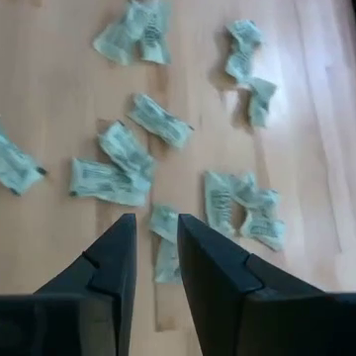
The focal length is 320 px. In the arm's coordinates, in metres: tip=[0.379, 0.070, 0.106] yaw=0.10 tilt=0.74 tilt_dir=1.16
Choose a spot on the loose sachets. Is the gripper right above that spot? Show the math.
Loose sachets: at (115, 168)
Spot straight below the gripper: (76, 248)
Error right in the image ≈ 0.026 m
Error up in the image ≈ 0.057 m
Image right, in the arm's axes = (cos(yaw), sin(yaw)) = (cos(0.10), sin(0.10)) = (0.995, 0.100)
Image up, in the arm's axes = (-sin(yaw), cos(yaw)) = (-0.100, 0.995)
Move = error right × image right + error up × image up = 0.026 × (0.995, 0.100) + 0.057 × (-0.100, 0.995) = (0.020, 0.059) m
Goal = tip + move = (0.379, 0.070) + (0.020, 0.059) = (0.399, 0.129) m
Distance to move = √(0.020² + 0.059²) = 0.062 m
Lined up (within 0.02 m)? 0.062 ≥ 0.02, so no
